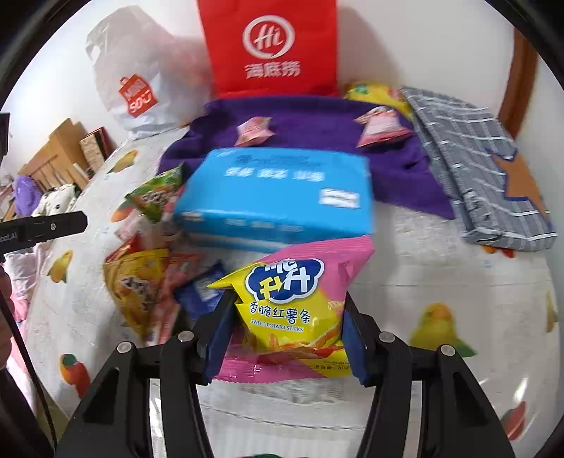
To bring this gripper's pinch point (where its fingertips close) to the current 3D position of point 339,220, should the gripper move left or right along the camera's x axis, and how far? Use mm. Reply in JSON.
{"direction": "right", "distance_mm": 34}

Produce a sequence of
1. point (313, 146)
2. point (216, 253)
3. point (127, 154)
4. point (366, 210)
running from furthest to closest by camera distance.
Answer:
point (127, 154) > point (313, 146) > point (216, 253) > point (366, 210)

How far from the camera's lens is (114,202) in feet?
0.857

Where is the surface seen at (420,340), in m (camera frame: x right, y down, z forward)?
(0.110, 0.083, 0.139)

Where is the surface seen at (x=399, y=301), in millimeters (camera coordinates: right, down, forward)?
(96, 52, 161)

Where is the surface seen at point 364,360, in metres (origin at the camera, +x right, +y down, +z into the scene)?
(0.028, 0.044, 0.066)

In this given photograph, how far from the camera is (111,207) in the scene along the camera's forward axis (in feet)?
0.842

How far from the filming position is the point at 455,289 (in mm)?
158

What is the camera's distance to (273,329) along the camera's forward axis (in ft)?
0.313

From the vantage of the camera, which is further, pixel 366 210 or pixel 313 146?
pixel 313 146

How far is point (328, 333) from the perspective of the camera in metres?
0.095

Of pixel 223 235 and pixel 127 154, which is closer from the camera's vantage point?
pixel 223 235

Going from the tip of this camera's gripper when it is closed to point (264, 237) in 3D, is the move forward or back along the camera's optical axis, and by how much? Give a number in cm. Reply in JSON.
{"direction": "forward", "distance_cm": 3.8}

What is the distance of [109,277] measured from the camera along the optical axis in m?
0.127

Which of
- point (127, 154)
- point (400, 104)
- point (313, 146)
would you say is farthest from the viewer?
point (127, 154)

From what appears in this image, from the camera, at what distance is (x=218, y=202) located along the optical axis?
0.157m

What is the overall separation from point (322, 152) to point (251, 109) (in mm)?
250

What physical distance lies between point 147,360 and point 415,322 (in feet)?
0.605

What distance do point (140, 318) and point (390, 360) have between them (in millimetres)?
160

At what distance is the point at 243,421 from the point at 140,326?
0.104 m

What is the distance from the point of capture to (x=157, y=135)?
366mm

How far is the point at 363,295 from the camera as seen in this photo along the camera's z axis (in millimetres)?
167

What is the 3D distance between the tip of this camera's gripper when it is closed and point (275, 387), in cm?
7.0

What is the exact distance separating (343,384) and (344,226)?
114 mm

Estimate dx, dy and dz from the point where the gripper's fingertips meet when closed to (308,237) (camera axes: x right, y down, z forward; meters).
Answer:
(0.014, -0.038, 0.026)

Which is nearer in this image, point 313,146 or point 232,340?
point 232,340
